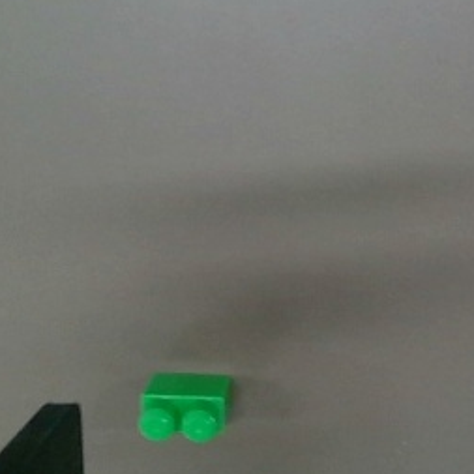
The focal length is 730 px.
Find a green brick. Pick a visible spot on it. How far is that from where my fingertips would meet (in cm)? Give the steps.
Where the fingertips would meet: at (299, 423), depth ≈ 16.4 cm
Green brick: at (192, 403), depth ≈ 54.9 cm
Forward = object depth - fingertip depth = 54.9 - 16.4 = 38.5 cm
Right of the fingertips ≈ -10.6 cm
Down from the fingertips ≈ 13.1 cm
Total distance = √(forward² + right² + down²) = √(38.5² + (-10.6)² + 13.1²) = 42.0 cm
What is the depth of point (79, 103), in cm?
55.0
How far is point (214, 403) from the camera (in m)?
0.551
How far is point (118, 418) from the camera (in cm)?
59.3
